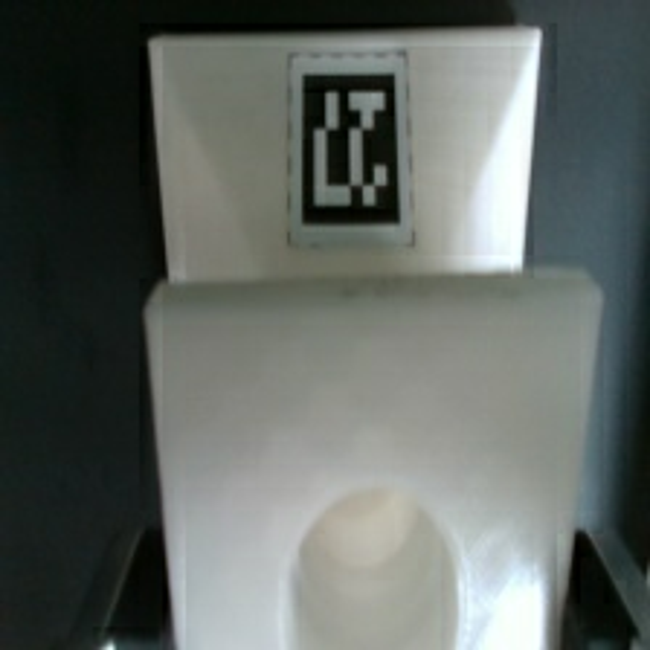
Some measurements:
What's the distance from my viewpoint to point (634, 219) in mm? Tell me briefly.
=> Point (634, 219) sits 123 mm from the camera.
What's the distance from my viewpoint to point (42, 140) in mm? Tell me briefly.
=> Point (42, 140) sits 112 mm from the camera.
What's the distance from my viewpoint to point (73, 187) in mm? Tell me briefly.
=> Point (73, 187) sits 115 mm from the camera.
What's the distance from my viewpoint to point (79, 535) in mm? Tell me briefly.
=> Point (79, 535) sits 134 mm from the camera.
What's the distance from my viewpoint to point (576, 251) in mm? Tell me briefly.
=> Point (576, 251) sits 124 mm from the camera.
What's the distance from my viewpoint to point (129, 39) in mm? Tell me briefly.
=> Point (129, 39) sits 108 mm from the camera.
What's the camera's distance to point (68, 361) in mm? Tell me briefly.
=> The depth of point (68, 361) is 124 mm.
